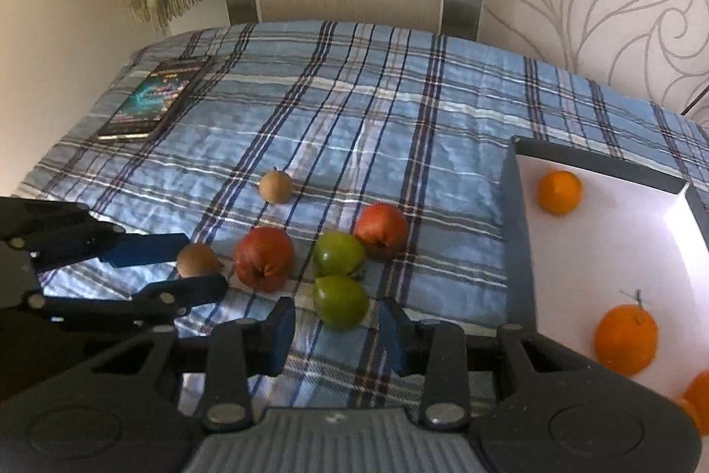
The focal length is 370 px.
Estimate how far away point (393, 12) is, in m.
0.477
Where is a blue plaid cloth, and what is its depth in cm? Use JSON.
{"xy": [410, 119], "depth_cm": 31.7}
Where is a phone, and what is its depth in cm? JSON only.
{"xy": [147, 108], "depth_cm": 34.5}
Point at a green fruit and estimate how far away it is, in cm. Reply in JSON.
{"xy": [340, 299], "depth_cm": 18.2}
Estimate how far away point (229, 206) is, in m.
0.257
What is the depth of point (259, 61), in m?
0.403
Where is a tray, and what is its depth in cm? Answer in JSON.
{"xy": [641, 230], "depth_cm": 21.6}
